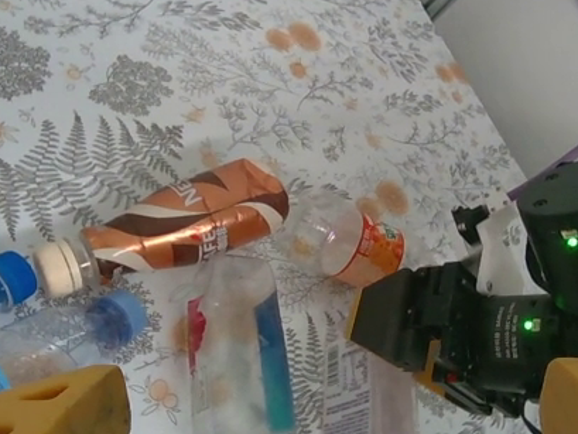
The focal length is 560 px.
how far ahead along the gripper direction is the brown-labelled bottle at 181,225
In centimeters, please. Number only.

23.7

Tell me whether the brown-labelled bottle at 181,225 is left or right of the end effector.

left

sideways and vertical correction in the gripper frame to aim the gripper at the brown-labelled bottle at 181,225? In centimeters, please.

9.5 left / 10.4 down

